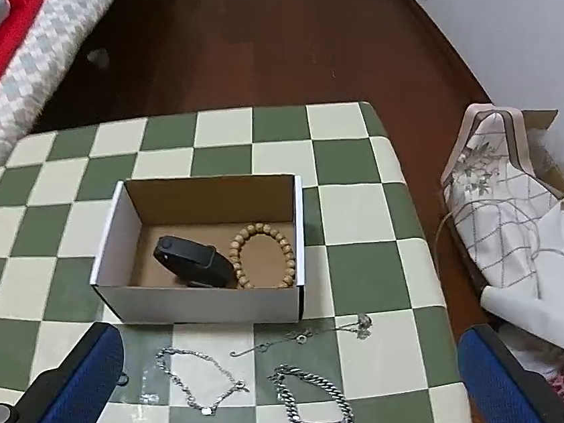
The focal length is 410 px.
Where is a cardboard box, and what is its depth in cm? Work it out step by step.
Pixel: (197, 209)
Edges: (196, 177), (198, 322)
Apparent span = sqrt((198 - 196)**2 + (322 - 177)**2) = 145 px
Real span ~ 14.0 cm
Distance from the camera = focal length * real span / apparent span = 410 * 14.0 / 145 = 39.6 cm
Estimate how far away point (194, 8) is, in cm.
182.2
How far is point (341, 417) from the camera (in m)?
0.318
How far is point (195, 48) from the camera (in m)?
1.554
